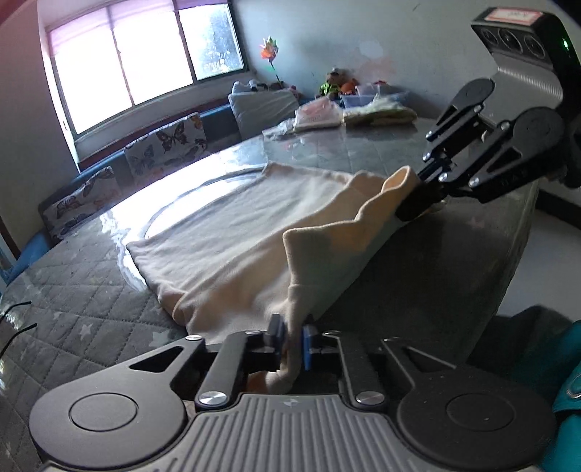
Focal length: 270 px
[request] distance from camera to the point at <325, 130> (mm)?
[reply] 639 mm
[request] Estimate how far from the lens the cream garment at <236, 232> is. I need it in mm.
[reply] 310 mm
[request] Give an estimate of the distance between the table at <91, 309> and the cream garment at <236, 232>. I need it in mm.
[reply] 204 mm
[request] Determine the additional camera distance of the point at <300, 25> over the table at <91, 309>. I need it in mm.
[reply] 1461 mm
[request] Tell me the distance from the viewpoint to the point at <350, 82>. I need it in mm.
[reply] 1743 mm
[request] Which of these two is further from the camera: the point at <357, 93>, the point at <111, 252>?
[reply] The point at <357, 93>
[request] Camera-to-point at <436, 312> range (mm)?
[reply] 170 mm
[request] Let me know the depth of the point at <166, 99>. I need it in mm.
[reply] 2097 mm
